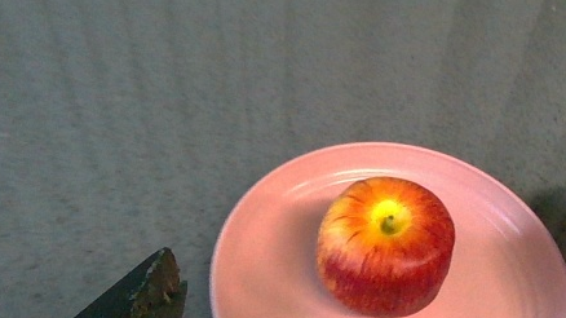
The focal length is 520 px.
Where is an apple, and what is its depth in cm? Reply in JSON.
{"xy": [387, 230], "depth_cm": 24.9}
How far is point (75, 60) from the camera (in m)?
0.467
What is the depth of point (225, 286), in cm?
27.0
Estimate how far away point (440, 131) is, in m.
0.422
